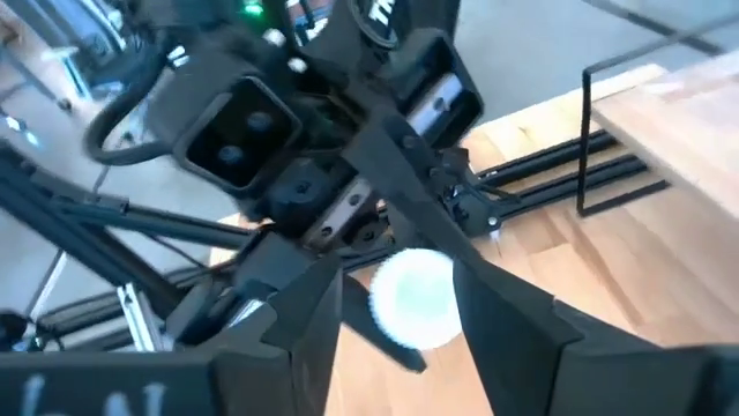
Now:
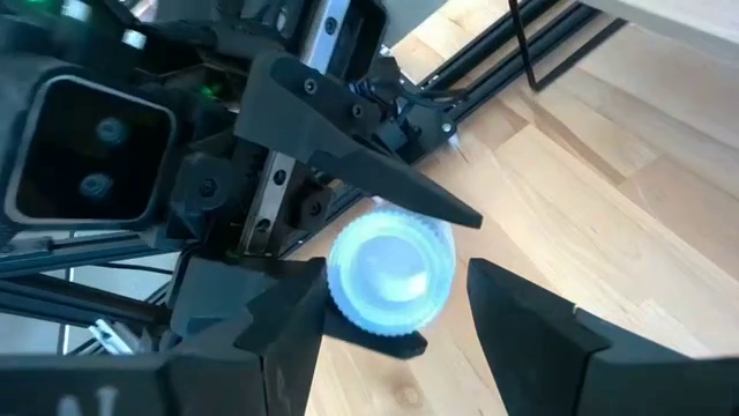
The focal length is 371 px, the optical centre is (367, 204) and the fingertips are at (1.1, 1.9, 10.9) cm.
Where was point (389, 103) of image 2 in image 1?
[450, 186]
